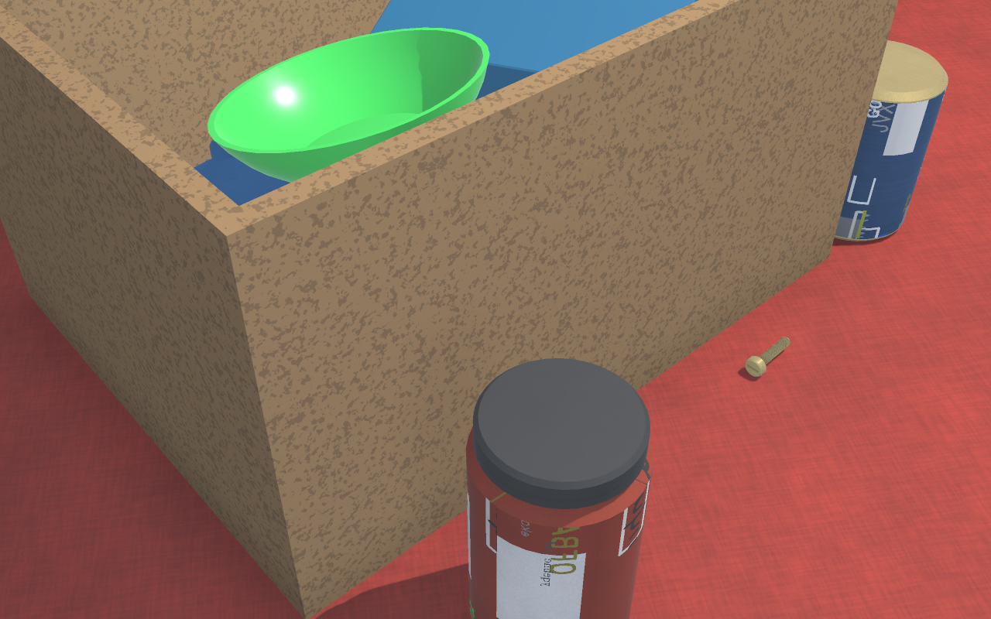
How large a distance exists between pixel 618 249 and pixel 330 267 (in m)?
0.172

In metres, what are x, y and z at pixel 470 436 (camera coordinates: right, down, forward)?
(-0.010, 0.050, 0.419)

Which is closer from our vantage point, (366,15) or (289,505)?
(289,505)

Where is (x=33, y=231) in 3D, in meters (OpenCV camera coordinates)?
(-0.242, -0.041, 0.559)

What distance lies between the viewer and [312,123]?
52.5cm

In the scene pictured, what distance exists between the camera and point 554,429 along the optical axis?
39.6 cm

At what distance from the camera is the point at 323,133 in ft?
1.717

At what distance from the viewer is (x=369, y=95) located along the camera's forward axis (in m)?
0.533

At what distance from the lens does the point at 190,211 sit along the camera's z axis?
0.354m

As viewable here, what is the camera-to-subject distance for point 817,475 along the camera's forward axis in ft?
1.799

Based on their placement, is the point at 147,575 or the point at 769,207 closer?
the point at 147,575

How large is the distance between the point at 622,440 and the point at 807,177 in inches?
10.86

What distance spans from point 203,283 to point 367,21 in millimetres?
375

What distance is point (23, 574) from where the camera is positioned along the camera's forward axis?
0.502 metres

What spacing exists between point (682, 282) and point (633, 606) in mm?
172

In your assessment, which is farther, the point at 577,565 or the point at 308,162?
the point at 308,162

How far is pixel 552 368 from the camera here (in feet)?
1.379

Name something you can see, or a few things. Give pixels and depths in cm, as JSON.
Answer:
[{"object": "bowl", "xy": [347, 98], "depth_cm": 53.3}, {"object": "jar", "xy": [557, 493], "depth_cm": 37.9}]
